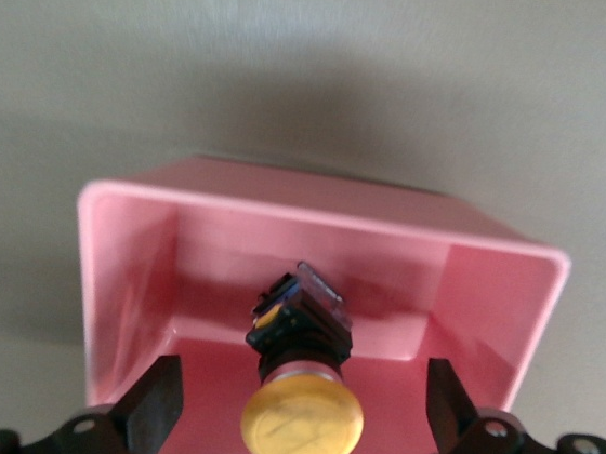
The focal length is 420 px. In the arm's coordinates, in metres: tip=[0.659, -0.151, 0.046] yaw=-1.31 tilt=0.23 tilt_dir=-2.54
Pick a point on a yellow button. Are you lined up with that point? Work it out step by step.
Yellow button: at (301, 423)
Where the gripper would land: (308, 369)
Offset right in the image ≈ -0.003 m
Offset up in the image ≈ 0.008 m (measured parallel to the ground, though from here the point appears below the landing spot)
Image right, in the arm's axes = (cos(yaw), sin(yaw)) = (cos(-1.31), sin(-1.31)) = (0.258, -0.966)
Image up, in the arm's axes = (-sin(yaw), cos(yaw)) = (0.966, 0.258)
Move = offset right × image right + offset up × image up = -0.003 × (0.258, -0.966) + 0.008 × (0.966, 0.258) = (0.007, 0.005) m
Goal = tip + move = (0.659, -0.151) + (0.007, 0.005) = (0.666, -0.146) m
Length of the move = √(0.007² + 0.005²) = 0.009 m
Lined up (within 0.02 m)? 0.009 < 0.02, so yes
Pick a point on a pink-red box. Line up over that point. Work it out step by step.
Pink-red box: at (128, 280)
Where the gripper would land: (308, 369)
Offset right in the image ≈ -0.061 m
Offset up in the image ≈ 0.044 m
Image right, in the arm's axes = (cos(yaw), sin(yaw)) = (cos(-1.31), sin(-1.31)) = (0.258, -0.966)
Image up, in the arm's axes = (-sin(yaw), cos(yaw)) = (0.966, 0.258)
Move = offset right × image right + offset up × image up = -0.061 × (0.258, -0.966) + 0.044 × (0.966, 0.258) = (0.027, 0.070) m
Goal = tip + move = (0.659, -0.151) + (0.027, 0.070) = (0.686, -0.081) m
Length of the move = √(0.027² + 0.070²) = 0.075 m
Already lined up (within 0.02 m)? 0.075 ≥ 0.02, so no
